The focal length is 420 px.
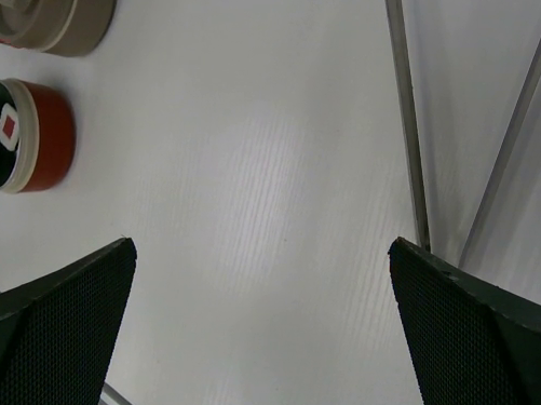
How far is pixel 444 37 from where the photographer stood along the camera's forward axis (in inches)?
9.11

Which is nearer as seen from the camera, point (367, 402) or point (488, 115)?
point (488, 115)

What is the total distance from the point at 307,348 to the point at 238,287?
6.8 centimetres

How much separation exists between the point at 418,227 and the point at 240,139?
0.465ft

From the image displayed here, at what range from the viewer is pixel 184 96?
343mm

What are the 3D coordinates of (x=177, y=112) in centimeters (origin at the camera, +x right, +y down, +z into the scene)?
(-7.7, -7.4, 34.7)

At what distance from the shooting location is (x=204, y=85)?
1.084ft

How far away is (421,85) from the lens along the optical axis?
23.9cm

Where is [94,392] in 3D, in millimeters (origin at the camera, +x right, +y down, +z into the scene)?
(-48, 52, 117)

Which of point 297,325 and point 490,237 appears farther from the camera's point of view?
point 297,325

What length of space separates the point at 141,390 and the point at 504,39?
15.45 inches

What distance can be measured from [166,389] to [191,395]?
30 millimetres

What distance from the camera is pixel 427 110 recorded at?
9.39 inches

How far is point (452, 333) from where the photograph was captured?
0.328ft

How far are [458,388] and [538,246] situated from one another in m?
0.15

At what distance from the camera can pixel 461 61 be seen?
0.23 m

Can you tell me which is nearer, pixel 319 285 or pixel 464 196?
pixel 464 196

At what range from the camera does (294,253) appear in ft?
0.96

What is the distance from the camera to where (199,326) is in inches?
13.61

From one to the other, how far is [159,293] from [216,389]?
9.3cm

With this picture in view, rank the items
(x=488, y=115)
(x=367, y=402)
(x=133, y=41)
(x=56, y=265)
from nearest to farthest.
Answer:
(x=488, y=115)
(x=367, y=402)
(x=133, y=41)
(x=56, y=265)

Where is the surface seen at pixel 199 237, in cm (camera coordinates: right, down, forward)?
(-5.7, 2.8, 34.1)

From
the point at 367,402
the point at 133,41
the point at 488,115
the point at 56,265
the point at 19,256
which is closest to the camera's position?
the point at 488,115
